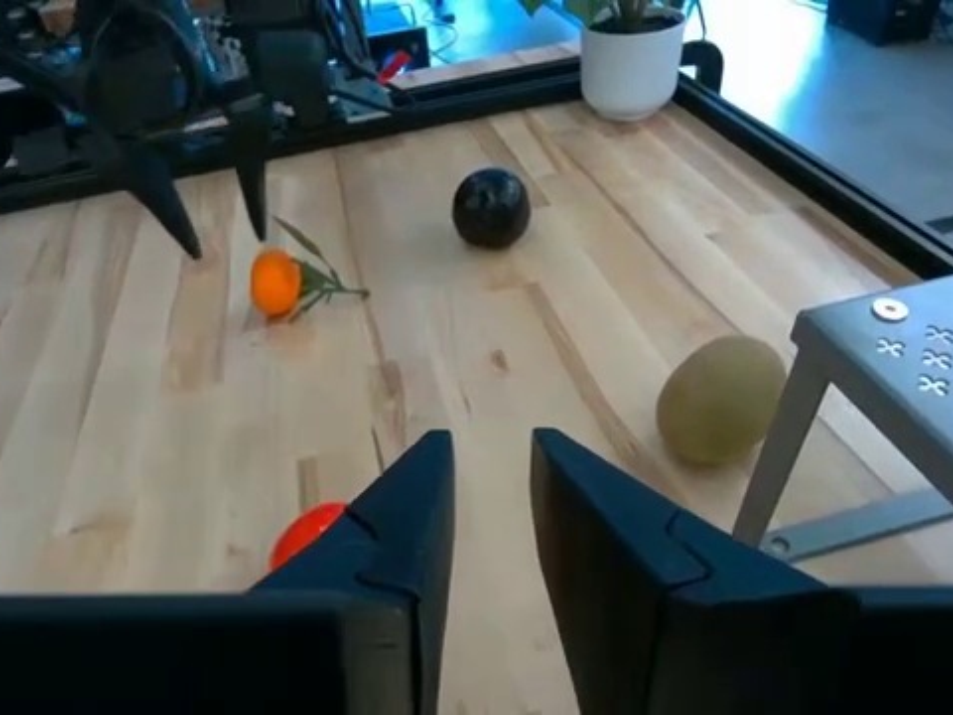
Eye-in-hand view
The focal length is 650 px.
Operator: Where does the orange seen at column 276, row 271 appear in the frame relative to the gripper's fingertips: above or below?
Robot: above
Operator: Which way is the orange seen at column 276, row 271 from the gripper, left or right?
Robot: left
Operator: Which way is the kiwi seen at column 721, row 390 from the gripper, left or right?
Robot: right
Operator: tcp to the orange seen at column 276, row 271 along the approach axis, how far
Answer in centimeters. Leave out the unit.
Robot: 32.9
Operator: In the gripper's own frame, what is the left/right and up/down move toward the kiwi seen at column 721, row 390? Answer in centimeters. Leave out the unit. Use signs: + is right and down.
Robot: [11.9, 6.7]
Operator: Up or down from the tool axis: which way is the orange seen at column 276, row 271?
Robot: down
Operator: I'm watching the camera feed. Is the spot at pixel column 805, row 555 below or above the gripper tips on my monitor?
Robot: below
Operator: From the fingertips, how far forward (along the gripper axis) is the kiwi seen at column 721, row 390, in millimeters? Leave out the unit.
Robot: 182
